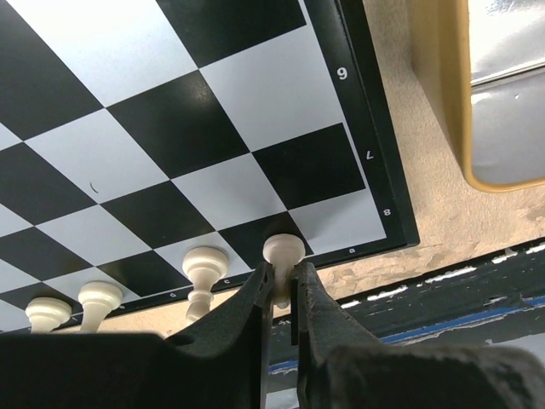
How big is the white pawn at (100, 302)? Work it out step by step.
Real size: about 1.9 cm
Endpoints: (100, 282), (100, 323)
Size in the image = 323 - 282 = 41 px
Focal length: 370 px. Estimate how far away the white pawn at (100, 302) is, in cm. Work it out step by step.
Distance = focal length * real size / size in the image = 370 * 1.9 / 41 = 17.1 cm
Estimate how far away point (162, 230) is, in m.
0.148
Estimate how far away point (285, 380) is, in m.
0.314
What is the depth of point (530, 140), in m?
0.097
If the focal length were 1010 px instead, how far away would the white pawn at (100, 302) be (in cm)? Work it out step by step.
Distance = focal length * real size / size in the image = 1010 * 1.9 / 41 = 46.8 cm
